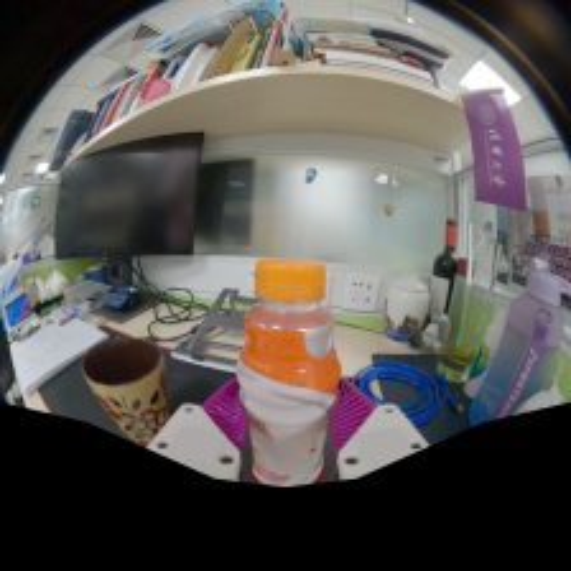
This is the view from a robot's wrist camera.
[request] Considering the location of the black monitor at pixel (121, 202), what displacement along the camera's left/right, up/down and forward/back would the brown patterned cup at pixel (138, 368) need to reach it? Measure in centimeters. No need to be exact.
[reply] left by 27 / up by 30 / forward by 24
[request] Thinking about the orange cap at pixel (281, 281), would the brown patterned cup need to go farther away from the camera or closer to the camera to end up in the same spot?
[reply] closer
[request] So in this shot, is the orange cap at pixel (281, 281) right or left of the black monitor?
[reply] right
